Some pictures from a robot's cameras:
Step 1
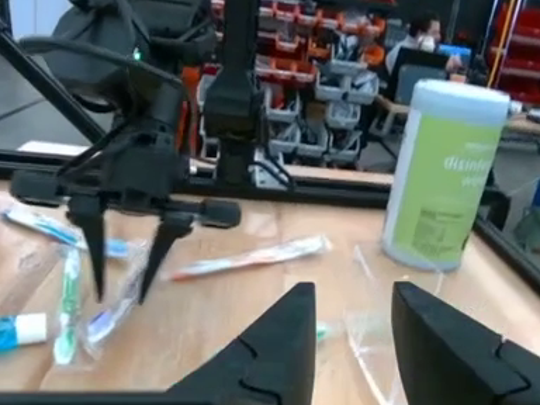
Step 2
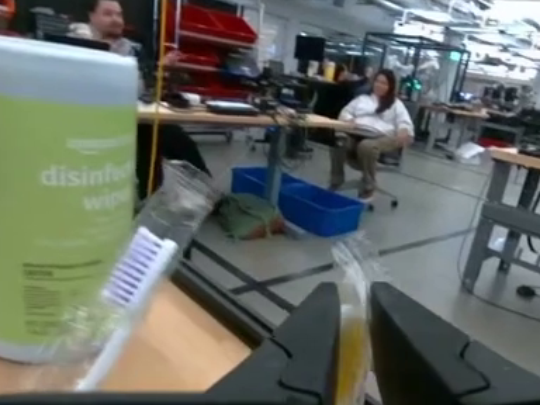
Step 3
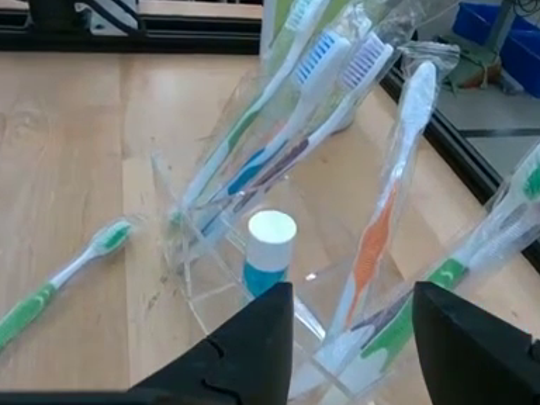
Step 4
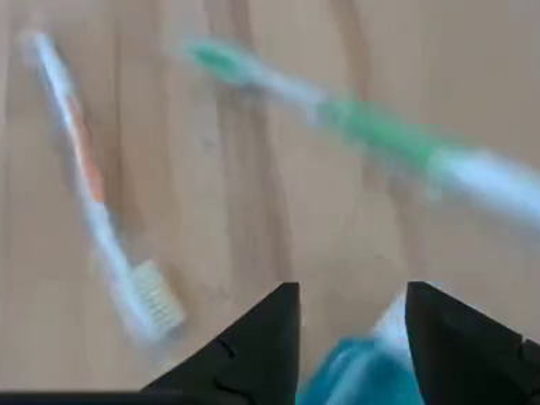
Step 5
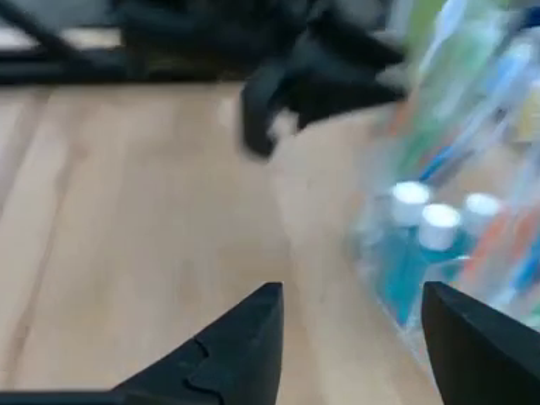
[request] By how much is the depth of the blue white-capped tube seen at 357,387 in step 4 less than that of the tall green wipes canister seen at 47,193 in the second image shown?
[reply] 13.3cm
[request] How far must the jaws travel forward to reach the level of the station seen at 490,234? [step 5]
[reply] About 16.5cm
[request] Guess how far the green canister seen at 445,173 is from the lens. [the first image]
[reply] About 50.6cm
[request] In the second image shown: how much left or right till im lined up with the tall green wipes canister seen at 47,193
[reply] Left 17.2cm
